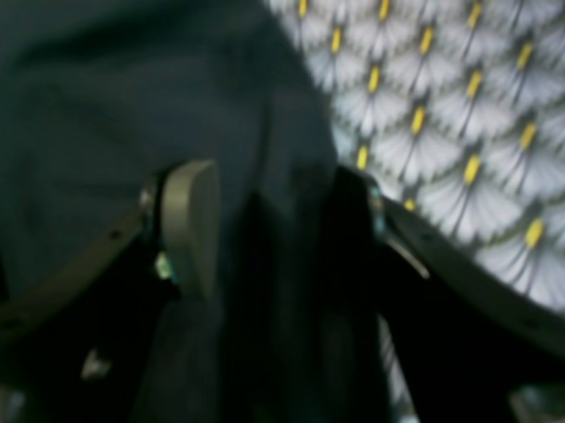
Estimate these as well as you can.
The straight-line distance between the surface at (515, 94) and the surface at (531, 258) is 6.6 centimetres.
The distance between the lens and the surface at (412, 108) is 13.4 centimetres.
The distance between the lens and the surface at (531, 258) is 11.2 centimetres.
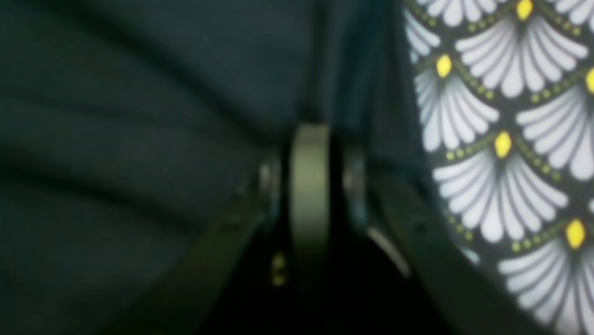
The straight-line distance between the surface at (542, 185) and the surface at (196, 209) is 9.1 centimetres.
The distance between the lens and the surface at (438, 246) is 7.6 centimetres.
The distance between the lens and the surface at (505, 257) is 10.6 centimetres.
